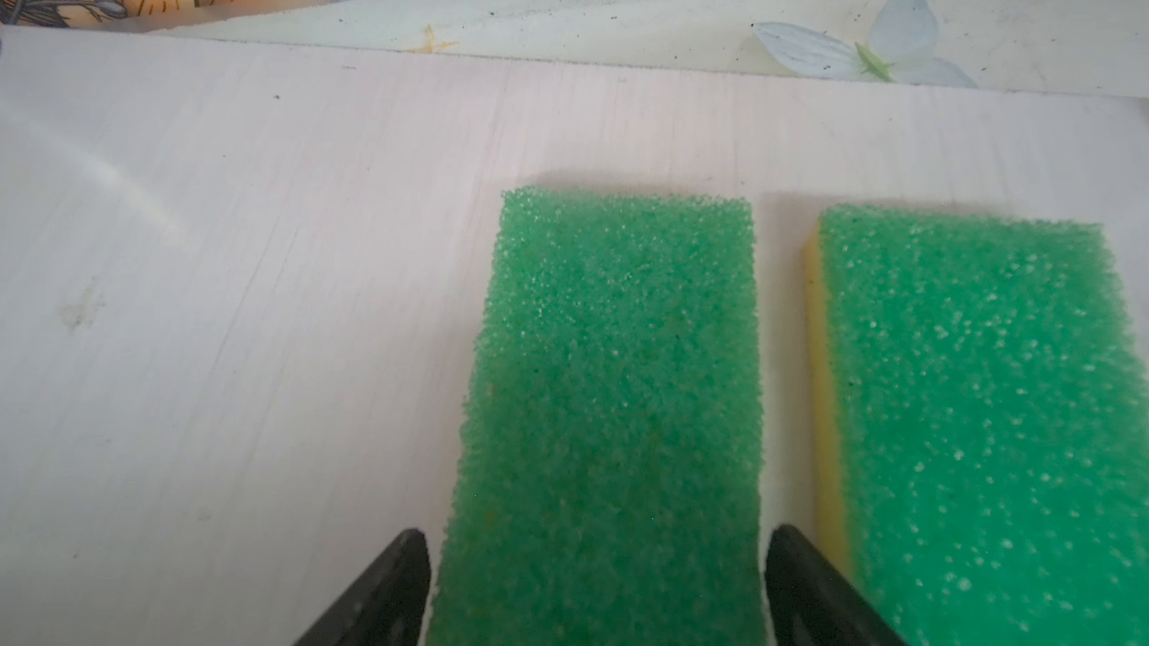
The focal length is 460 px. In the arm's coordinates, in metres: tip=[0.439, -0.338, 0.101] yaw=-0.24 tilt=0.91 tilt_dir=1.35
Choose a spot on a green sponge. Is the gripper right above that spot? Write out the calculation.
Green sponge: at (596, 611)
Spot straight below the gripper: (596, 560)
Error right in the image ≈ 0.000 m
Error up in the image ≈ -0.008 m
Image right, in the arm's axes = (cos(yaw), sin(yaw)) = (cos(-0.24), sin(-0.24)) = (0.971, -0.238)
Image up, in the arm's axes = (-sin(yaw), cos(yaw)) = (0.238, 0.971)
Move = error right × image right + error up × image up = 0.000 × (0.971, -0.238) + (-0.008) × (0.238, 0.971) = (-0.002, -0.008) m
Target = tip + move = (0.439, -0.338) + (-0.002, -0.008) = (0.437, -0.346) m
Distance to move = √((-0.002)² + (-0.008)²) = 0.008 m
Lined up (within 0.02 m)? 0.008 < 0.02, so yes
